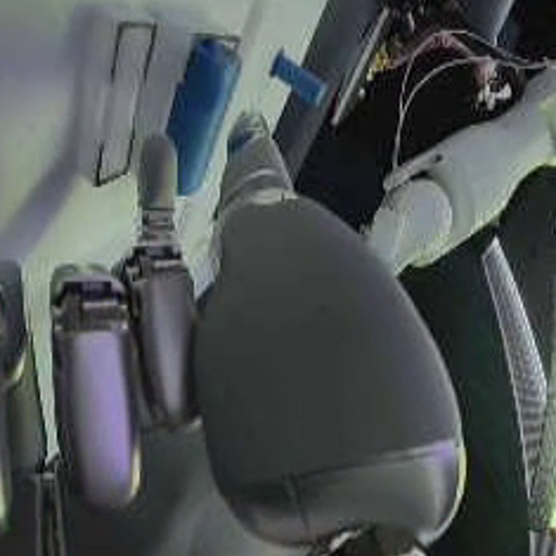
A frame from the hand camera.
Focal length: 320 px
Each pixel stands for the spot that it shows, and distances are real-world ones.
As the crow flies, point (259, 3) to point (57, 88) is 13.7 cm.
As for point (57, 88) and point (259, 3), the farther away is point (259, 3).
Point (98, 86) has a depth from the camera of 8.9 cm.
